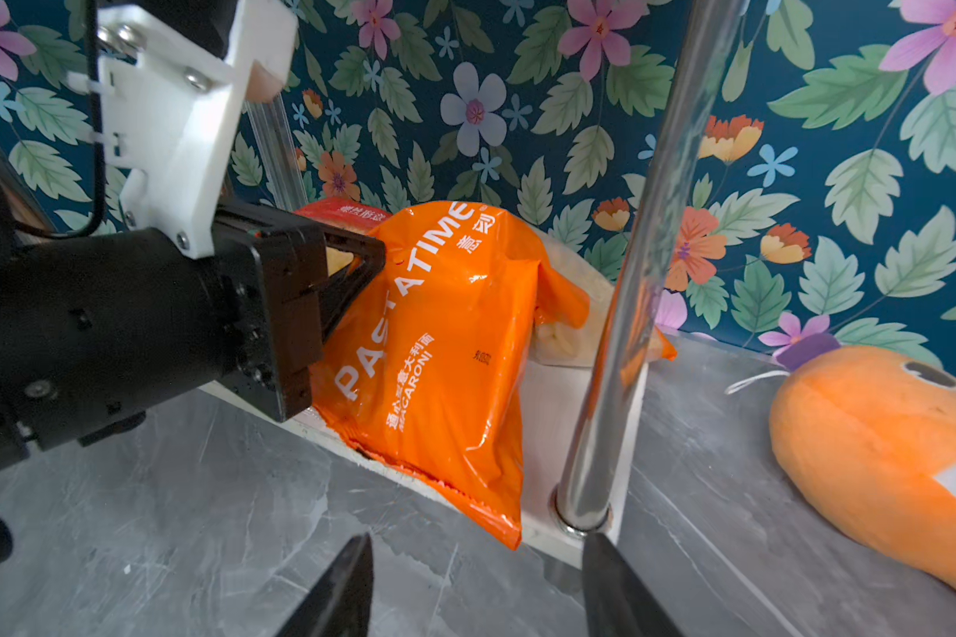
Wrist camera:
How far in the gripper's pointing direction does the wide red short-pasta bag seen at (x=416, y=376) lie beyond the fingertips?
9.7 centimetres
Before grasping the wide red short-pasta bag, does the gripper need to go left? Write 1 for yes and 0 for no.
1
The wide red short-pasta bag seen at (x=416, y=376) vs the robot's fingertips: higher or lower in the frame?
higher
